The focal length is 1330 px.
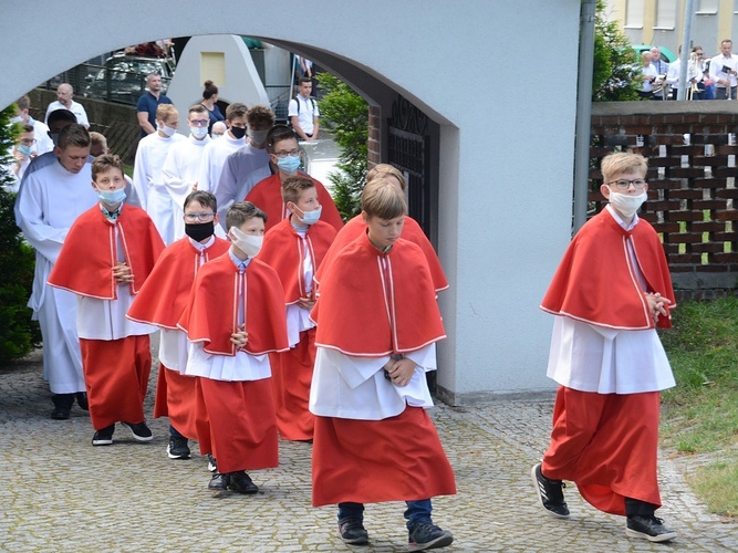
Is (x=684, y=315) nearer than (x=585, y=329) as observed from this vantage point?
No

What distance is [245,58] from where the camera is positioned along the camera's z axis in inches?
915

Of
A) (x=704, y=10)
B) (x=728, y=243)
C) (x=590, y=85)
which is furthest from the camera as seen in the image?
(x=704, y=10)

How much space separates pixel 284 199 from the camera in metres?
8.53

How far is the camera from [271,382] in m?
8.04

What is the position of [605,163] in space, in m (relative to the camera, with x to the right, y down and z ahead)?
(1.19, -0.57, 6.65)

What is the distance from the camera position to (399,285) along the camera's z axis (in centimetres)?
614

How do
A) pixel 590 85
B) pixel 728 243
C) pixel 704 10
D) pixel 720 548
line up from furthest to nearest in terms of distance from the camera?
pixel 704 10 > pixel 728 243 > pixel 590 85 > pixel 720 548

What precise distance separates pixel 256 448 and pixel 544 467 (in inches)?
62.8

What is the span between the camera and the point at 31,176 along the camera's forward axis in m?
9.41

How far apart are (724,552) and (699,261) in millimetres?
5234

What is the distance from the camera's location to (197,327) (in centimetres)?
718

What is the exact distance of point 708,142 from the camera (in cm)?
1087

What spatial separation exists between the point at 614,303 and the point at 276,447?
2098 millimetres

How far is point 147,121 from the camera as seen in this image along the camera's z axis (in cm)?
2029

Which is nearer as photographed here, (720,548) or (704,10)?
(720,548)

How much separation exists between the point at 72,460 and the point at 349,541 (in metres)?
2.54

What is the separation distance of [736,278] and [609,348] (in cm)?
497

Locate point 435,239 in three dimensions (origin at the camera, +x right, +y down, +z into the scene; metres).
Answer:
(0.51, -0.29, 10.28)

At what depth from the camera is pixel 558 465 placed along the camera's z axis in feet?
21.6

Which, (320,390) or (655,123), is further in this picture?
(655,123)

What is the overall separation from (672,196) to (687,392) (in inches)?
90.3

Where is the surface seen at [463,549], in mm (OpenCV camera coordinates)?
(434, 1260, 6138)
